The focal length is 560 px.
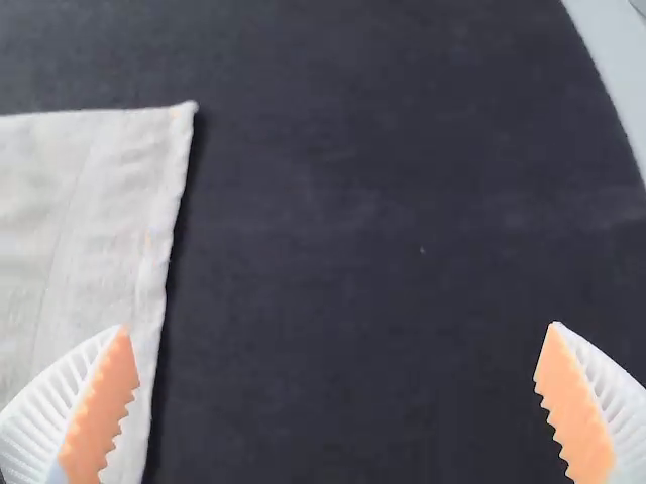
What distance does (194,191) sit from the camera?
354mm

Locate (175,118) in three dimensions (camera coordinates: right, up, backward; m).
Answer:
(-0.114, 0.100, -0.386)

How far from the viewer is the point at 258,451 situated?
10.54 inches

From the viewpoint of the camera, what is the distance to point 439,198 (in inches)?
14.01

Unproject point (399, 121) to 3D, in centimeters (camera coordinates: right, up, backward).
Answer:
(5.0, 9.6, -39.3)

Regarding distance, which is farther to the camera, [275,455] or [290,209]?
[290,209]

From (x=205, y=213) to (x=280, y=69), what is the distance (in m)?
0.15

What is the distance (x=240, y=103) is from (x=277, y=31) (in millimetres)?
99

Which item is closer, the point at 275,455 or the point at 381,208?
the point at 275,455

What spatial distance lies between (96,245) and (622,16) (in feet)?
2.00

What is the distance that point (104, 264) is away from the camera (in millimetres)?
322

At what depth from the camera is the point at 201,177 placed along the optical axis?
1.184ft

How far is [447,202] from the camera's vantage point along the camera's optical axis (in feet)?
1.16

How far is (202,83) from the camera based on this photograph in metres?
0.41

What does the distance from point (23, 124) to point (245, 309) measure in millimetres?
265

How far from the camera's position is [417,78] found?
421 mm

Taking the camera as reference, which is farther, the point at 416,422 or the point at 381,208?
the point at 381,208

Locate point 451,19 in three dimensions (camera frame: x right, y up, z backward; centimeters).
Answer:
(11.4, 22.2, -47.2)

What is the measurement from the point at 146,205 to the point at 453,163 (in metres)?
0.21

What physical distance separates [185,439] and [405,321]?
138 millimetres

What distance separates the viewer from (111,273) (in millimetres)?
319
